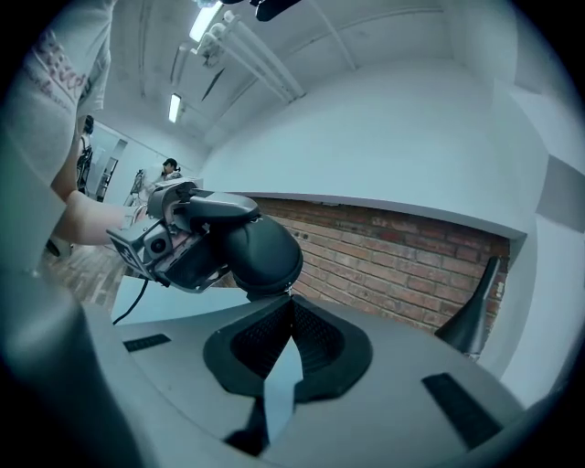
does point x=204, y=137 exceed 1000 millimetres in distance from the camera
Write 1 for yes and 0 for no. 1
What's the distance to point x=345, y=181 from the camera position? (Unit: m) approximately 0.664 metres
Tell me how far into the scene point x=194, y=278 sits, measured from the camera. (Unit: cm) approximately 14.4 centimetres
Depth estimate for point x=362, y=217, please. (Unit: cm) approximately 67.4 centimetres
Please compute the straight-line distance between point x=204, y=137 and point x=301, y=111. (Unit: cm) approximately 339.5 centimetres
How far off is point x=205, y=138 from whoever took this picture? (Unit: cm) approximately 303.4 centimetres
